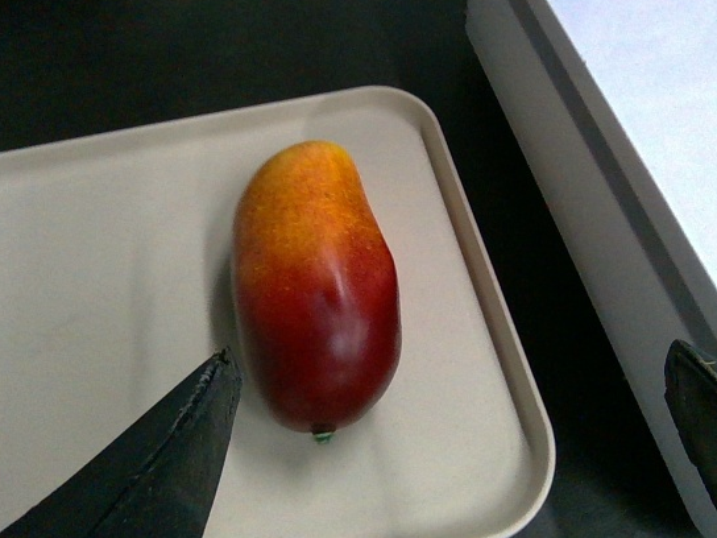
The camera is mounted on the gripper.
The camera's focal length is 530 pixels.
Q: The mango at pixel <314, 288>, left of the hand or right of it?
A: left
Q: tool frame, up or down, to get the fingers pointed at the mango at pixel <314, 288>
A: down
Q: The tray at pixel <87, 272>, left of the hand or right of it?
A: left
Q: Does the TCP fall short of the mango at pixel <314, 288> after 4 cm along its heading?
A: yes
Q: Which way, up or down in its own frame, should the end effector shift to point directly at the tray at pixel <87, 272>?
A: down
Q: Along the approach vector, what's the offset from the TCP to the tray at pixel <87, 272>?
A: ~5.0 in
